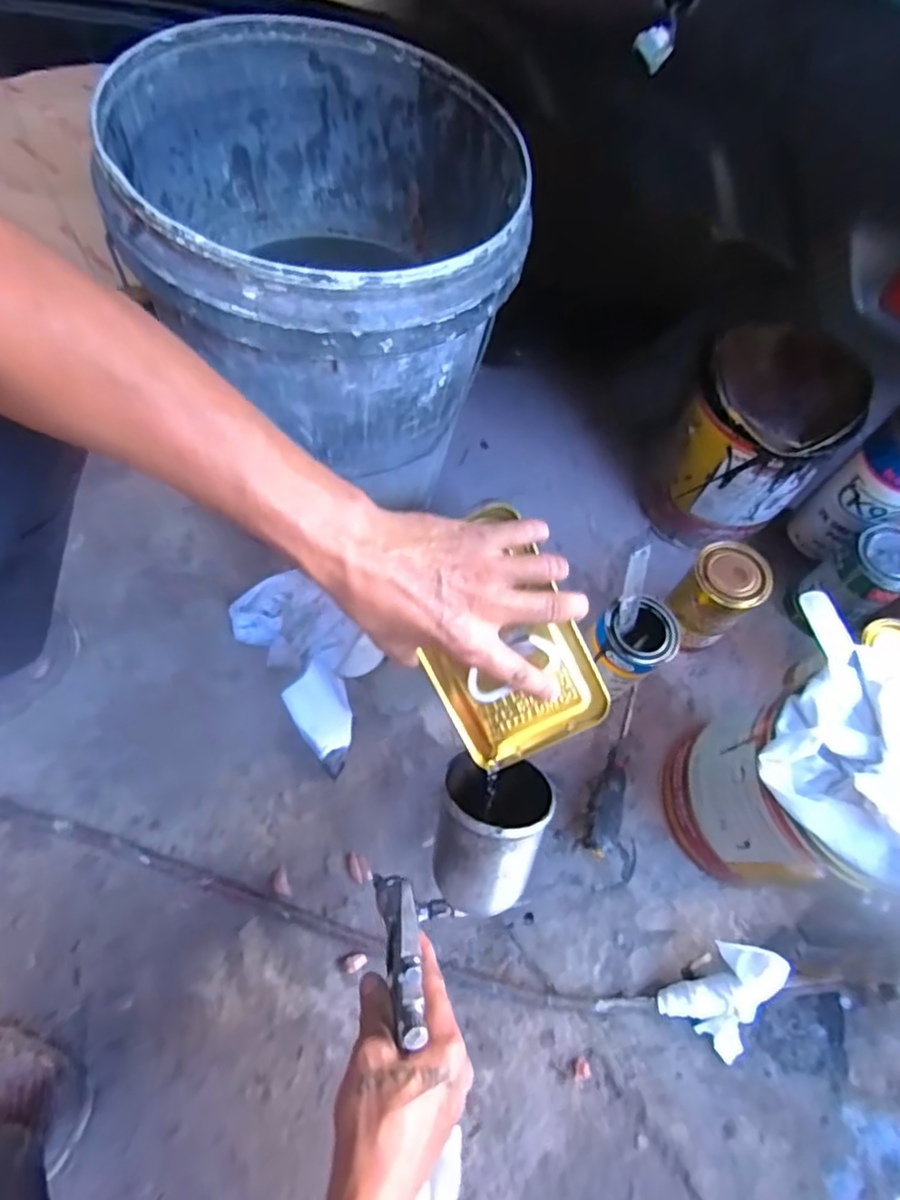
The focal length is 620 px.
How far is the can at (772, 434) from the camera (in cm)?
68.9
